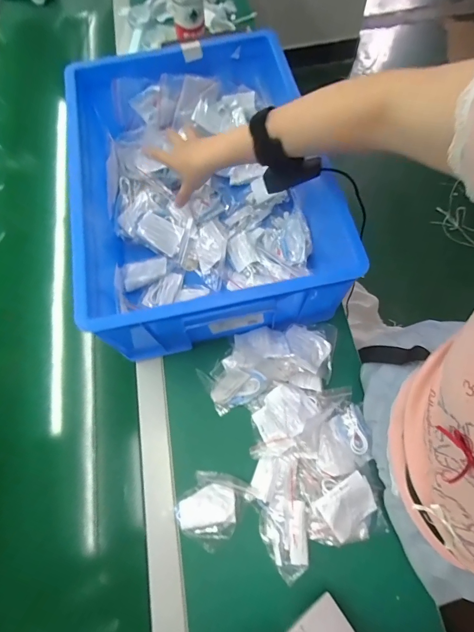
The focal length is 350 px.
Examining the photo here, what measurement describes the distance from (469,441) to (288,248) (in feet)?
1.315

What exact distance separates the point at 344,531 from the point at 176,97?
0.696 meters

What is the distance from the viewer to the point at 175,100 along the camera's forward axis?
0.603 m

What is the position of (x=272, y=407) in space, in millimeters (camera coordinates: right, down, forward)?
(49, 128, 488)

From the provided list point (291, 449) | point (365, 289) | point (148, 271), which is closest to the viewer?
point (291, 449)

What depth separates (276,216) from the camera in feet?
2.043

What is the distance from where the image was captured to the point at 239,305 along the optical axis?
411 millimetres

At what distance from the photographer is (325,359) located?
0.506 m

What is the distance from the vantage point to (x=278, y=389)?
19.52 inches

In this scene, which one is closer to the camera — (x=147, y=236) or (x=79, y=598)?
(x=147, y=236)

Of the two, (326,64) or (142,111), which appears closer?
(142,111)

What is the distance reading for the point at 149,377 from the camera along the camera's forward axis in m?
0.540

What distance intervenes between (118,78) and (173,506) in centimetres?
66.3

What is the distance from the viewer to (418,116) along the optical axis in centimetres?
32.1

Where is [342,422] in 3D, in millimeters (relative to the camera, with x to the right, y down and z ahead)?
(146, 148, 487)

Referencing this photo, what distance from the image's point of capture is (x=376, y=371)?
44.9 cm

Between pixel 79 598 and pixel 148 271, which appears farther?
pixel 79 598

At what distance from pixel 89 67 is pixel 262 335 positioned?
0.501m

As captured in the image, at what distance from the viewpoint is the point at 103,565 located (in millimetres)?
845

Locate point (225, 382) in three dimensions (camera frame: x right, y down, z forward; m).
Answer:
(-0.016, 0.091, 0.481)

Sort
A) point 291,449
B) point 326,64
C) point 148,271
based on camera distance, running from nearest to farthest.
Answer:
point 291,449 → point 148,271 → point 326,64

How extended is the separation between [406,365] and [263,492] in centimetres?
24.6

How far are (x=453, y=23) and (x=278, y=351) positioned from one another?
2568mm
